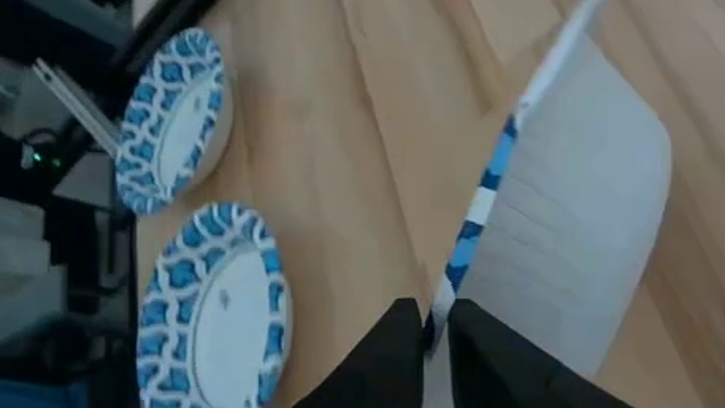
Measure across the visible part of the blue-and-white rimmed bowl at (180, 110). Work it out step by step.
Physical span ≈ 17.0 cm
Edges: (133, 210), (216, 44)
Span in the image = √((216 - 133)² + (210 - 44)²) = 186 px
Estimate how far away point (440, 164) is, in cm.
31.8
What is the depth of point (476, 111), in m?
0.31
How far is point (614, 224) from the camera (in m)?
0.13
